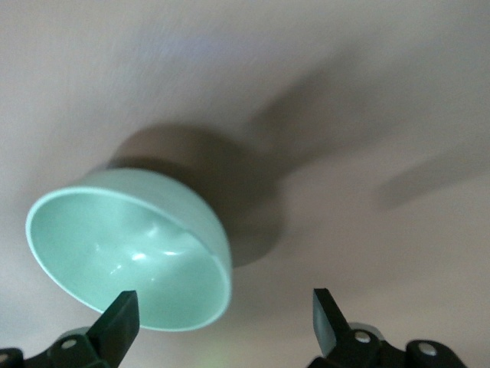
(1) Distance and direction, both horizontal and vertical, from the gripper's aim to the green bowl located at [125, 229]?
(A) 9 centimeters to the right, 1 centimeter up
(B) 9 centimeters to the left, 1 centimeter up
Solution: B
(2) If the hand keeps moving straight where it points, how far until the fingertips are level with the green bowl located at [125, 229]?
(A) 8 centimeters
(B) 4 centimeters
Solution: A
